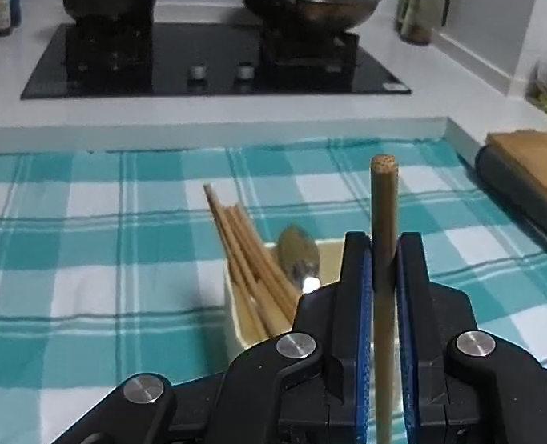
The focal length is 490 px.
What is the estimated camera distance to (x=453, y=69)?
43.22 inches

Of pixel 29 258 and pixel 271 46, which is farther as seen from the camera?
pixel 271 46

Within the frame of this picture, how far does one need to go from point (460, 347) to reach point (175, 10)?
4.117ft

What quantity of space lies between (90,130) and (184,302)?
1.125ft

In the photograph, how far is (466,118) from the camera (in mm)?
866

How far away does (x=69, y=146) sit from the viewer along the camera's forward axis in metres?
0.734

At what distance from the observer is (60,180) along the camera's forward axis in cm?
69.1

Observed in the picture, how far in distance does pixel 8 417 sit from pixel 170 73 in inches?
26.72

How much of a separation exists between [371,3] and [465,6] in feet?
1.151

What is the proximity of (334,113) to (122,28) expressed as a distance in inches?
18.10

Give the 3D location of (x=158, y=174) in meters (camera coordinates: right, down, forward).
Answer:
(-0.175, -0.067, 0.733)

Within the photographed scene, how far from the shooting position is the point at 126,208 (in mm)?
664

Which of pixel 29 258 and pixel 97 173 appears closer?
pixel 29 258

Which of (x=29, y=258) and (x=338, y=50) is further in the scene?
(x=338, y=50)

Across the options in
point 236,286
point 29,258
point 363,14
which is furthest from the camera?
point 363,14

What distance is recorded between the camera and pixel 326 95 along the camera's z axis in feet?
2.922

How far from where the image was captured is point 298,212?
2.282 ft

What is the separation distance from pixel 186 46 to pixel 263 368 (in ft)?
3.346

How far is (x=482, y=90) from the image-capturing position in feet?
3.287

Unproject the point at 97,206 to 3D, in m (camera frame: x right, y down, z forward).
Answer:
(-0.246, -0.013, 0.660)

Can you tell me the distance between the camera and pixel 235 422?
0.074 meters

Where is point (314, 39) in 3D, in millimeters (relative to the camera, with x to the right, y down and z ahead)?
(78, -374, 969)

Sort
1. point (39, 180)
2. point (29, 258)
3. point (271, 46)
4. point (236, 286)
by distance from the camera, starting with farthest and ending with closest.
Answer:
point (271, 46) → point (39, 180) → point (29, 258) → point (236, 286)
